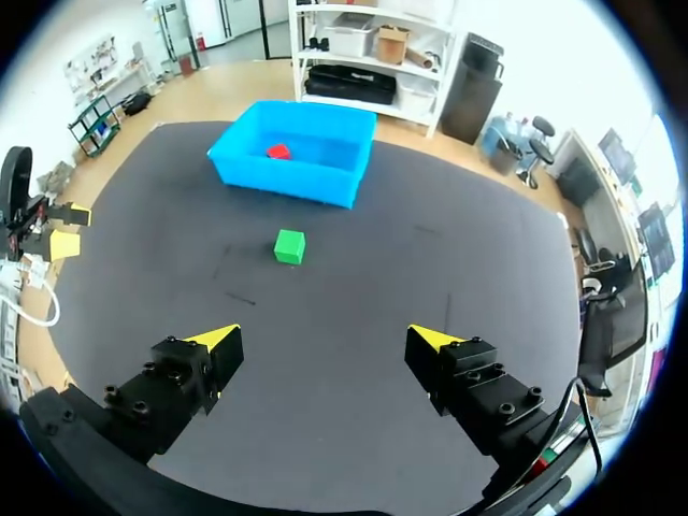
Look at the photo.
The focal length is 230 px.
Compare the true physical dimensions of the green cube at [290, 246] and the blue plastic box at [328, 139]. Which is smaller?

green cube

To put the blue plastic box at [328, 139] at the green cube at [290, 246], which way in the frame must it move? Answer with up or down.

down

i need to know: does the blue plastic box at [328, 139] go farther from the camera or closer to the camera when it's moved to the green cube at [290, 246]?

closer

